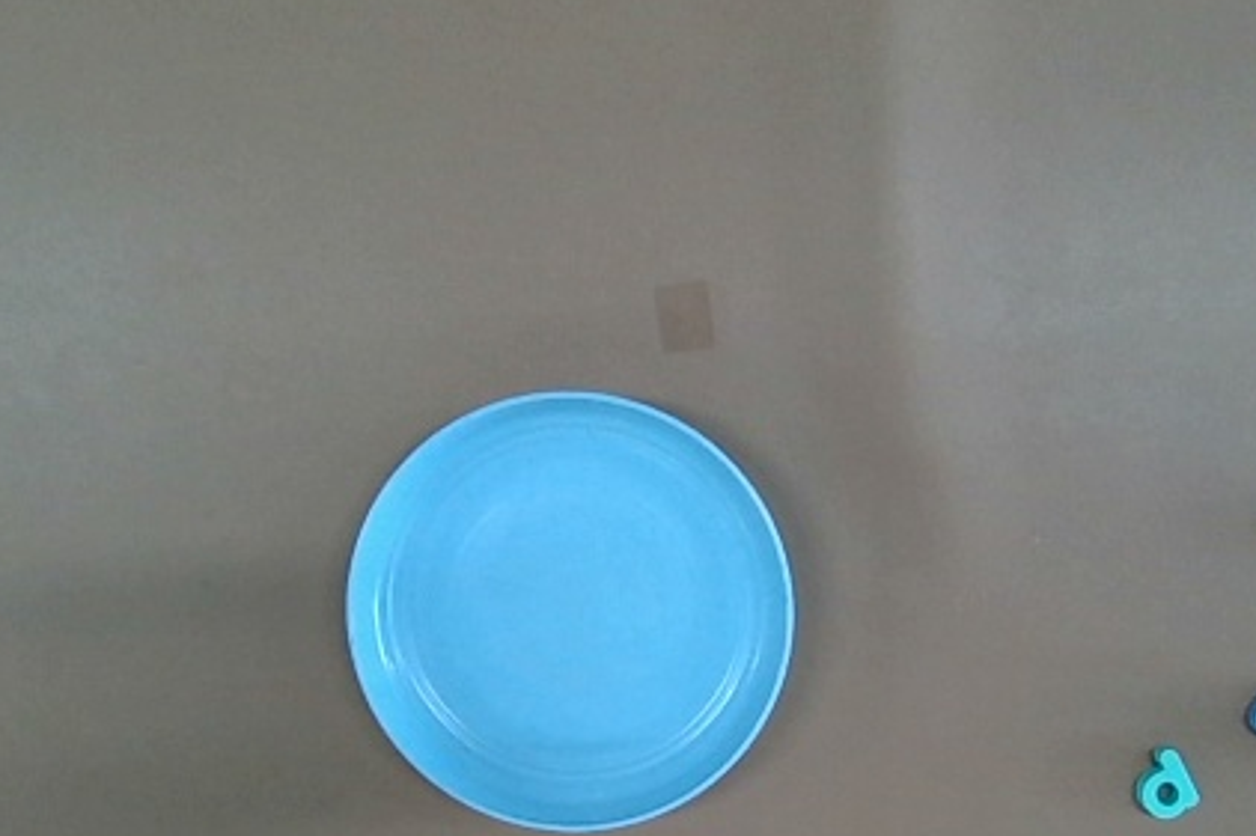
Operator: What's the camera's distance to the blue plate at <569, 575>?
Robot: About 20.9 in
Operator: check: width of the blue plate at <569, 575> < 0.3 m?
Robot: Yes
